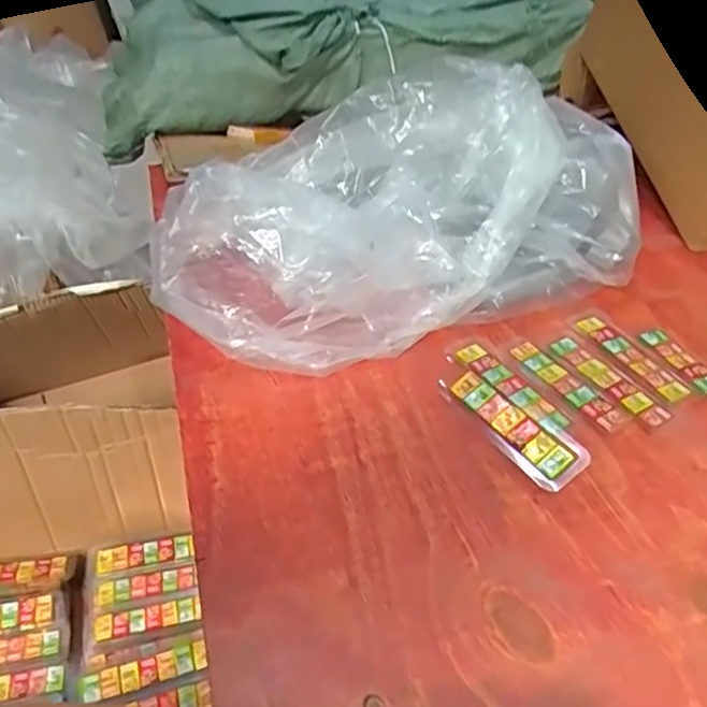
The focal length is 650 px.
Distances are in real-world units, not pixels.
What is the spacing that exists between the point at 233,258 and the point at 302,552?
268 millimetres

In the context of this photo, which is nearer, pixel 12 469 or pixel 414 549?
pixel 414 549

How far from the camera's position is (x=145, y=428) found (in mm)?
662

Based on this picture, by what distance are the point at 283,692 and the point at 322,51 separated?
0.81 m

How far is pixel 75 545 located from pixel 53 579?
0.04 metres

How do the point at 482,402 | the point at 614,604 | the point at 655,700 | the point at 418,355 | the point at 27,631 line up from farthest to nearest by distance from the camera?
the point at 27,631 → the point at 418,355 → the point at 482,402 → the point at 614,604 → the point at 655,700

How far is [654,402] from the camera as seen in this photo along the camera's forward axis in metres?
0.57

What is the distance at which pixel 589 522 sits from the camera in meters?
0.48

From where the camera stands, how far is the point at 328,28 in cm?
90.0

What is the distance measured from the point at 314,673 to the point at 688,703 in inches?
8.66

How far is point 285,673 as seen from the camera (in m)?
0.39

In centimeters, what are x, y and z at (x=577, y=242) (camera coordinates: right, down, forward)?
(22.9, -11.4, 66.9)

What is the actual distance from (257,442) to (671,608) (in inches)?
12.38

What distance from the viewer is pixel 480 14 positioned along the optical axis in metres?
0.98

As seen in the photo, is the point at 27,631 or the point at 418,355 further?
the point at 27,631

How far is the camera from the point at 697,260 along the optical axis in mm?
762

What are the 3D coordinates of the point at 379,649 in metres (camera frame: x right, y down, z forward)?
(0.016, 0.182, 0.402)

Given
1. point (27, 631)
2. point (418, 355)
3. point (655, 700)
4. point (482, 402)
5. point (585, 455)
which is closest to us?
point (655, 700)

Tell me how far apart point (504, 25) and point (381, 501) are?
0.80m

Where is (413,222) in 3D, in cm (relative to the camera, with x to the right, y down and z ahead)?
(5.7, -12.4, 62.1)

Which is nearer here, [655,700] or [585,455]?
[655,700]

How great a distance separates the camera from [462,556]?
0.45m

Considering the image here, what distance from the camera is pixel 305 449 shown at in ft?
1.70
